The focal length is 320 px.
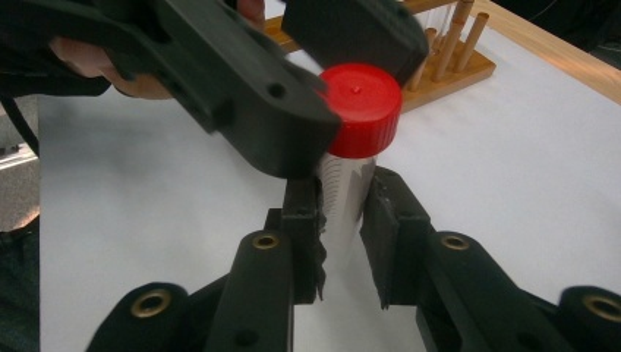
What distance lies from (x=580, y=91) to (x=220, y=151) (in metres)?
0.358

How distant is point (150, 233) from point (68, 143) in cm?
13.4

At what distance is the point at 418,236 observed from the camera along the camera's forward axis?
0.242ft

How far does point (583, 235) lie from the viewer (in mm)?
224

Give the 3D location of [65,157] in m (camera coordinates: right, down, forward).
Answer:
(-0.209, -0.015, 0.270)

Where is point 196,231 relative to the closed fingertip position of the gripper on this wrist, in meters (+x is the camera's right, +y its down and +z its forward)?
(-0.090, 0.033, 0.115)

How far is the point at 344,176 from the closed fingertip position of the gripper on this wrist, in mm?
31

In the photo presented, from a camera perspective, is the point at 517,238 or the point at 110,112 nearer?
the point at 517,238

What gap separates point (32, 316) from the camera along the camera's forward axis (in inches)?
9.46

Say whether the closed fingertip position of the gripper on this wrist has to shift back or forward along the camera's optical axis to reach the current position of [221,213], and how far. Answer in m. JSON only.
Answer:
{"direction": "forward", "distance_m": 0.124}

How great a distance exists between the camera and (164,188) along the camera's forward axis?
0.819 feet

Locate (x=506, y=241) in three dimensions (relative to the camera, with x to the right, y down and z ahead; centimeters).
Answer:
(13.7, 4.6, 22.1)

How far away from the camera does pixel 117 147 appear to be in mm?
276

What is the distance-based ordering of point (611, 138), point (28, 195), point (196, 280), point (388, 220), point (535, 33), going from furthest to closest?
point (28, 195)
point (535, 33)
point (611, 138)
point (196, 280)
point (388, 220)

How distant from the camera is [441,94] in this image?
1.014ft

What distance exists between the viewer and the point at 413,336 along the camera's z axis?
7.29 inches

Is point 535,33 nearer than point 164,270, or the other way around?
point 164,270

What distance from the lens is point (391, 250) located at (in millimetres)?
76

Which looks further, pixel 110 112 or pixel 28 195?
pixel 28 195

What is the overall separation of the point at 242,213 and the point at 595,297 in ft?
0.673

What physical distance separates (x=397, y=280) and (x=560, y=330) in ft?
0.104

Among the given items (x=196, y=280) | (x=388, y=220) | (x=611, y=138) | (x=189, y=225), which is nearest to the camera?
(x=388, y=220)

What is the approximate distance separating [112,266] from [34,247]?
119 mm

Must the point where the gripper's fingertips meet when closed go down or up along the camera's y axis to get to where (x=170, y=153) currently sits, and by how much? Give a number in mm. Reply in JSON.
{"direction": "up", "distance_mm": 26}

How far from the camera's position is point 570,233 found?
22.5cm

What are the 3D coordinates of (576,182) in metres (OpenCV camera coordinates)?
(0.212, 0.006, 0.251)

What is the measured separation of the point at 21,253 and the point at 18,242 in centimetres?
1.5
